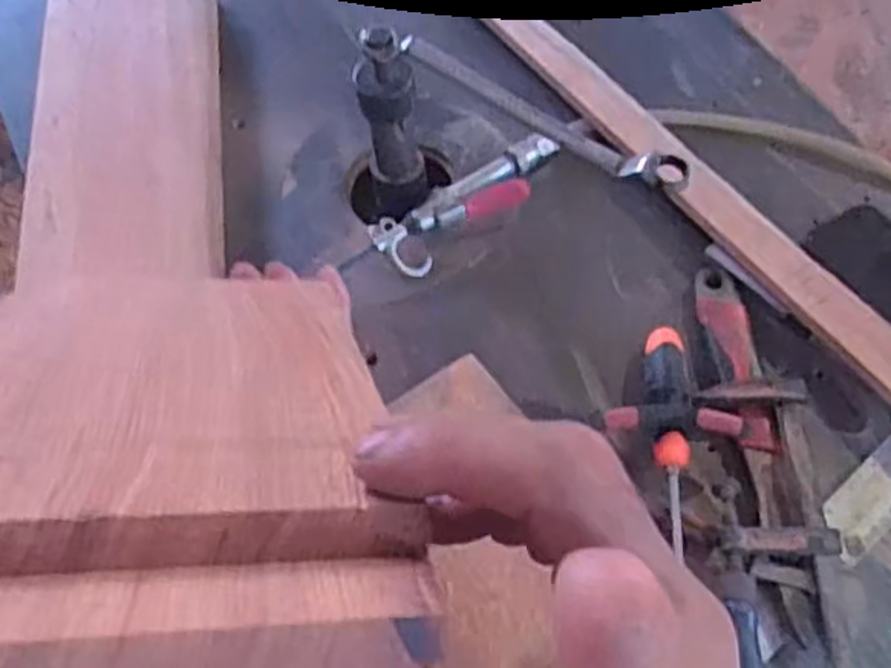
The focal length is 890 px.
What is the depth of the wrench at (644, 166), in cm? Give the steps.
Edge pixels: (358, 43), (688, 175)
Actual span across the line of sight ≈ 24.1 cm
Span in the image = √((688 − 358)² + (175 − 43)²) = 355 px
Depth = focal length × actual span ÷ span in the image = 890 × 24.1 ÷ 355 = 60.4 cm
